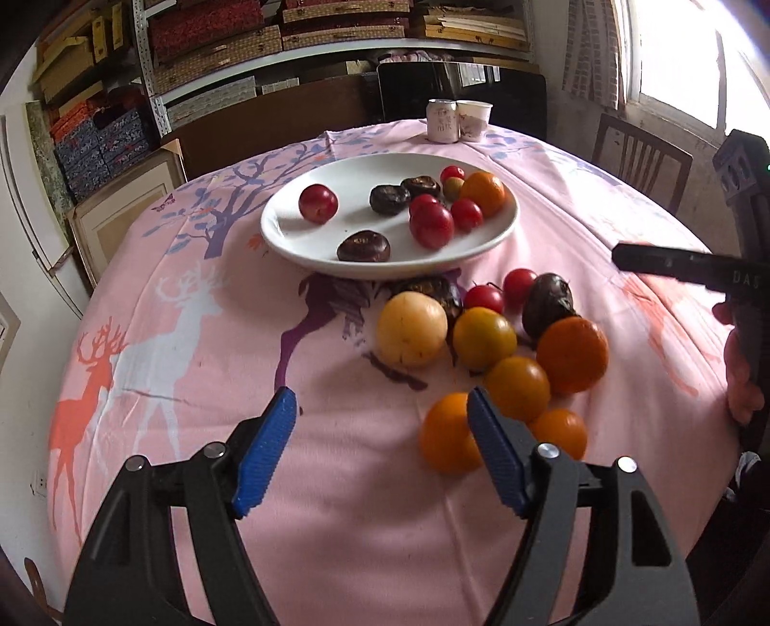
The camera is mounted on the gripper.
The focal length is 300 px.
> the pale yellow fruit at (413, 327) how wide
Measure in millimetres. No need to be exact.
My estimate is 39 millimetres.
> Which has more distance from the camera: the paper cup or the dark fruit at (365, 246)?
It would be the paper cup.
